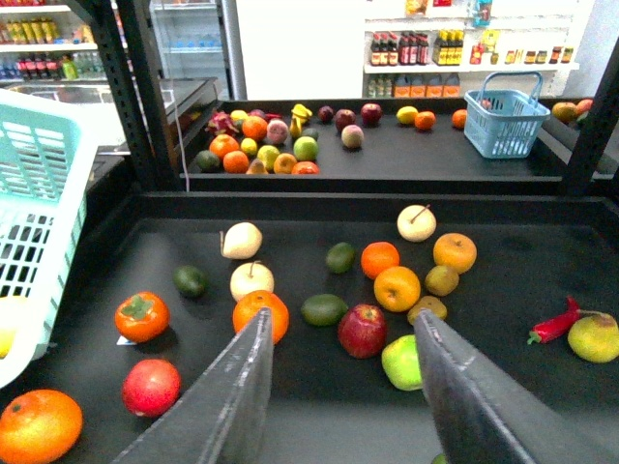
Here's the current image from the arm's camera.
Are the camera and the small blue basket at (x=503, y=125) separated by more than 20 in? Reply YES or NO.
YES
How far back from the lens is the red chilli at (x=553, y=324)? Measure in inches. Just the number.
26.1
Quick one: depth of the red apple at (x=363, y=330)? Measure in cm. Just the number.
61.2
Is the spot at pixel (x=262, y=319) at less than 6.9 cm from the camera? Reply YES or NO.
NO
